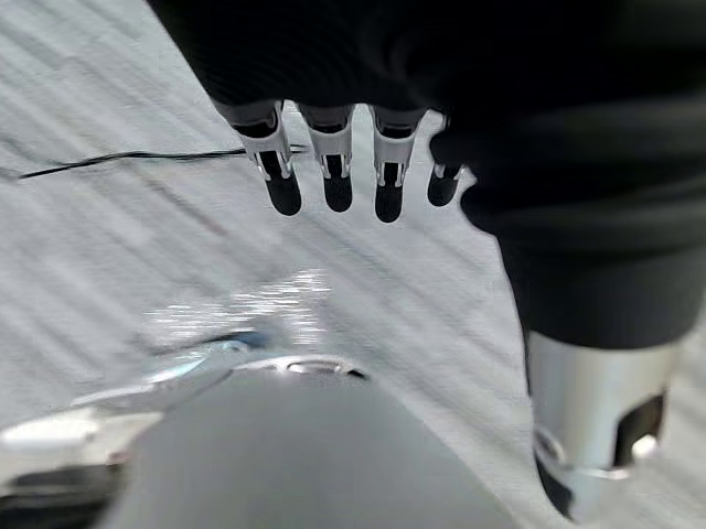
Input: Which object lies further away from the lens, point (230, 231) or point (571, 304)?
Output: Point (230, 231)
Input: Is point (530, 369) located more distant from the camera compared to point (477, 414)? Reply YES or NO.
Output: NO
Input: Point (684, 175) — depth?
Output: 0.049 metres
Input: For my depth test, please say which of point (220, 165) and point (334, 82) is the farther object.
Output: Point (220, 165)
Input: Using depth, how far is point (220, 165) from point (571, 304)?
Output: 0.698 metres
